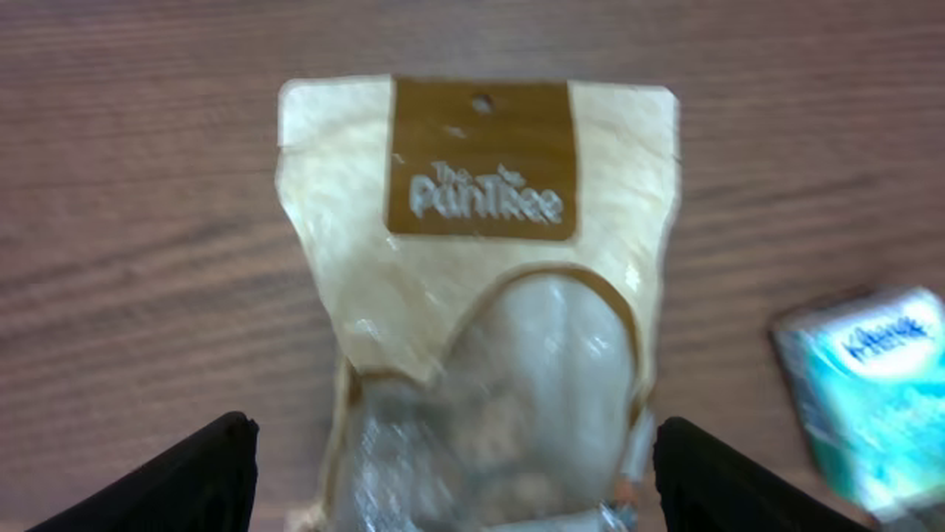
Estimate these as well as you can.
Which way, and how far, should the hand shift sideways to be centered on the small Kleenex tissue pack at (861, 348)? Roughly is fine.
right by 0.14 m
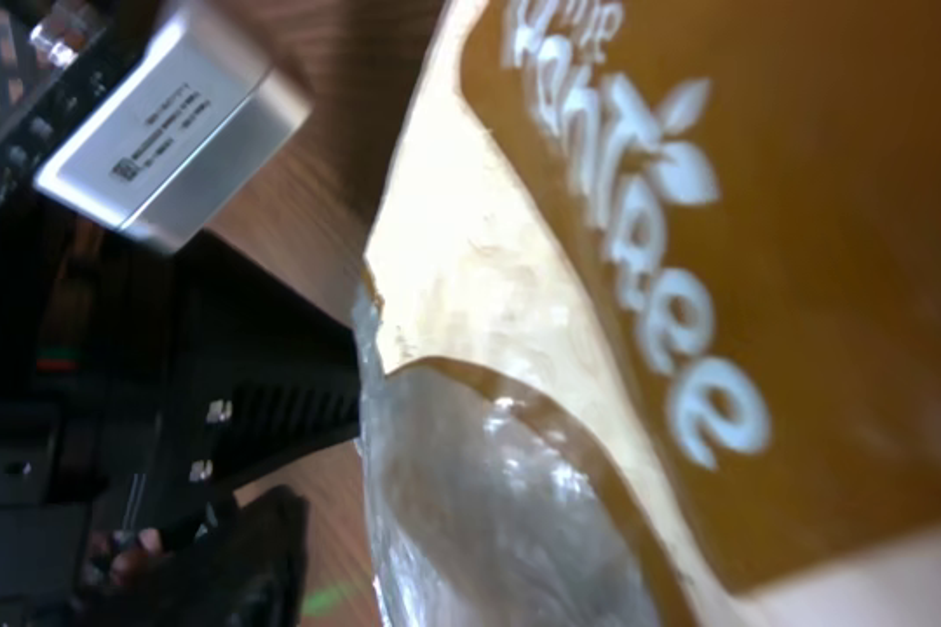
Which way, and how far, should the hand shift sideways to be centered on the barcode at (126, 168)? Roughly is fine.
left by 0.07 m
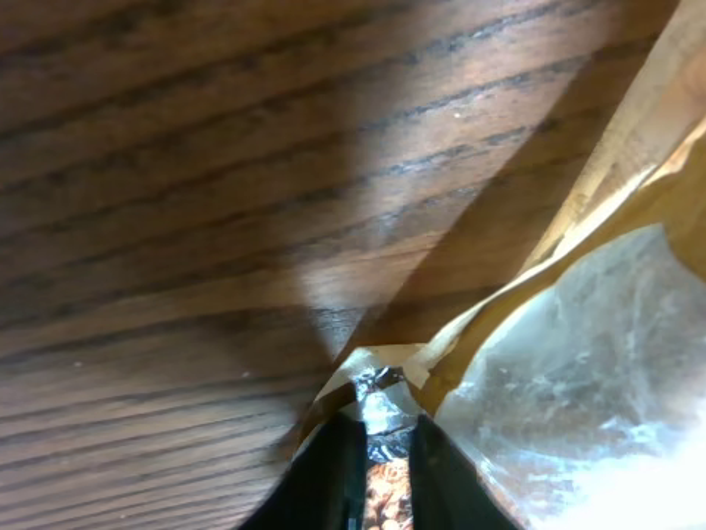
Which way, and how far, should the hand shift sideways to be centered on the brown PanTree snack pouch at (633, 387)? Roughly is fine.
right by 0.05 m
